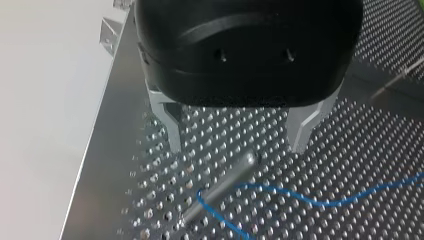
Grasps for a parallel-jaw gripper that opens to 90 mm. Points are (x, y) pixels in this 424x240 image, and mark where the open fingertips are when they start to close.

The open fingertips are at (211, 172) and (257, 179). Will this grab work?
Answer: Yes

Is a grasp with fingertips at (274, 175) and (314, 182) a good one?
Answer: No

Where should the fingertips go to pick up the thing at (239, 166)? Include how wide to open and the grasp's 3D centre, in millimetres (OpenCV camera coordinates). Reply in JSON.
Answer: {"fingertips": [[216, 146], [254, 206]], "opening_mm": 51, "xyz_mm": [14, 33, 220]}

